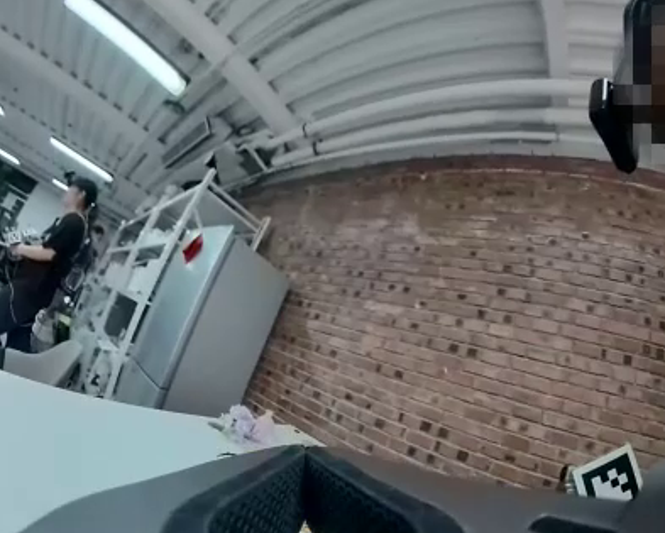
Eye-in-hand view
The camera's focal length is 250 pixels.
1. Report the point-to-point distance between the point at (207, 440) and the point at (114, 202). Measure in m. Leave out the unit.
5.72
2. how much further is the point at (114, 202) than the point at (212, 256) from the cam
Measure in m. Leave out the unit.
2.98
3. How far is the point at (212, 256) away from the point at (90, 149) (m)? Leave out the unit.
4.26
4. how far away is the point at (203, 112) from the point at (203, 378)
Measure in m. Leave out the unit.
2.58
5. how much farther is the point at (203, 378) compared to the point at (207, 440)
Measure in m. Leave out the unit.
0.56
